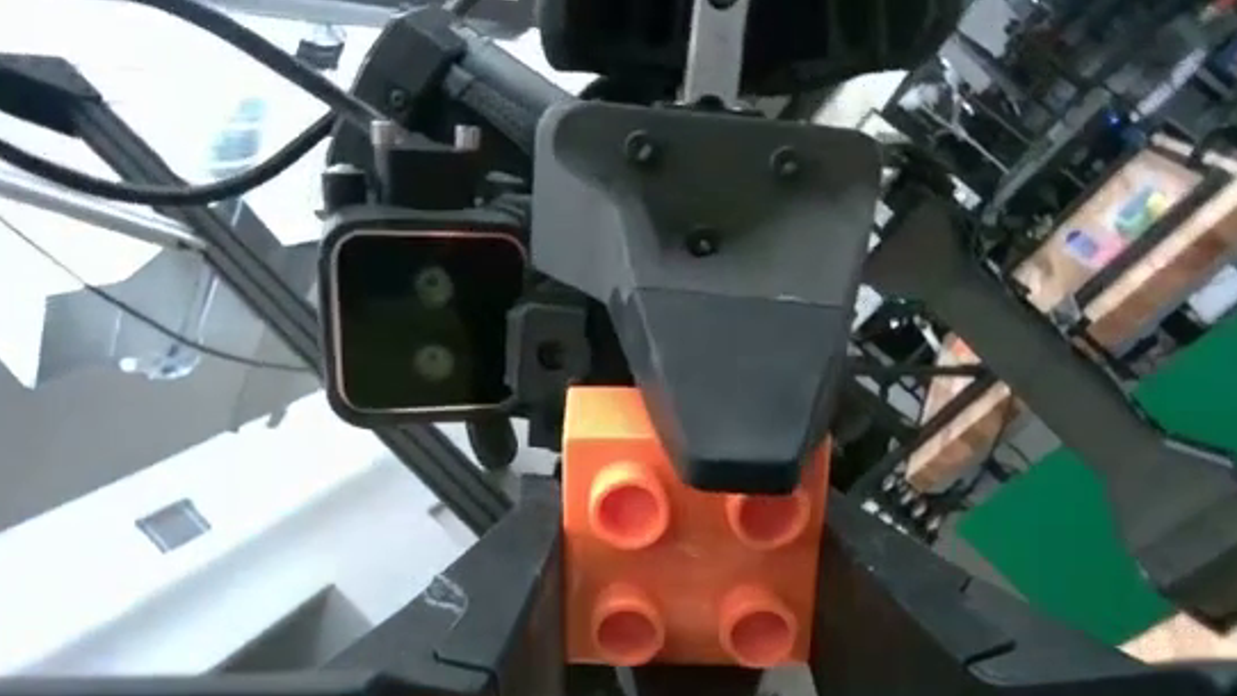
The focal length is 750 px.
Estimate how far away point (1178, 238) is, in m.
1.258
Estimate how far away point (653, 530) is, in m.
0.089
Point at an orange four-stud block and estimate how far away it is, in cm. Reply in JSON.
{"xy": [690, 560], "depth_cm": 9.3}
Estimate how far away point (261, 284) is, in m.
0.642
